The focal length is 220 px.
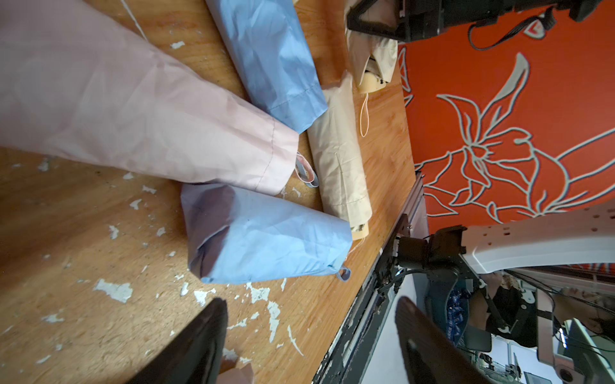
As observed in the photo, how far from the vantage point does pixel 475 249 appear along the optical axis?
1.226ft

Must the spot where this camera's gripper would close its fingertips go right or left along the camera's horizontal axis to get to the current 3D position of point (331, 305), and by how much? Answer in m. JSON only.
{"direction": "right", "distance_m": 0.028}

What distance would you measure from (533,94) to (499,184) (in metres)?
0.218

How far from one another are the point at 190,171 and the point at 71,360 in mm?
112

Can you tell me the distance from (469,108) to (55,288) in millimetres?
746

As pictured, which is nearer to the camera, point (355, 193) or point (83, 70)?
point (83, 70)

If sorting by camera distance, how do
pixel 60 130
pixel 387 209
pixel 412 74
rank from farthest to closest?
pixel 412 74, pixel 387 209, pixel 60 130

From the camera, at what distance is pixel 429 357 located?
0.069m

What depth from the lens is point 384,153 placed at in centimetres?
45.9

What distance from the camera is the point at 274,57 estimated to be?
0.169m

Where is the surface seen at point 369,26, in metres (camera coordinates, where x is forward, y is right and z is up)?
(0.243, 0.066, 0.168)

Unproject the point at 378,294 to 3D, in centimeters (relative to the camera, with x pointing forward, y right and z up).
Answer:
(42.5, 13.3, -20.1)

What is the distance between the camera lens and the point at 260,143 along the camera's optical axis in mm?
161

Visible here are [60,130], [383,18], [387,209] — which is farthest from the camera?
[387,209]

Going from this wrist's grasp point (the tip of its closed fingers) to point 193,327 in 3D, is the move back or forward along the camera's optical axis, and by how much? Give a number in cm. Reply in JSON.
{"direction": "back", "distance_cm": 2.1}

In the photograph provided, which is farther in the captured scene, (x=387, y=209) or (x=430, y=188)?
(x=430, y=188)

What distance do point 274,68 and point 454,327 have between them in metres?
0.906

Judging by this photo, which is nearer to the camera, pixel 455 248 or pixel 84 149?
pixel 84 149

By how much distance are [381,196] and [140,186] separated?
1.294ft

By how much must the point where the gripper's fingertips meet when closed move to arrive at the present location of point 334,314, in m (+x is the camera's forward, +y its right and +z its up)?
(0.210, 0.033, -0.121)

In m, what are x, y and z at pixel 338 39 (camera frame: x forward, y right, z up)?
(0.319, 0.041, 0.203)

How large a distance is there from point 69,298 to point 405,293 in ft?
1.989

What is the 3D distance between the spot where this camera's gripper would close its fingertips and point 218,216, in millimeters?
76

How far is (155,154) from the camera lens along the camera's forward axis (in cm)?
11.2

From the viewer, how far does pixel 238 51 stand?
6.57 inches

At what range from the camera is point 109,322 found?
0.416 ft

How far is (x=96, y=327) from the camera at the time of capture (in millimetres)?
123
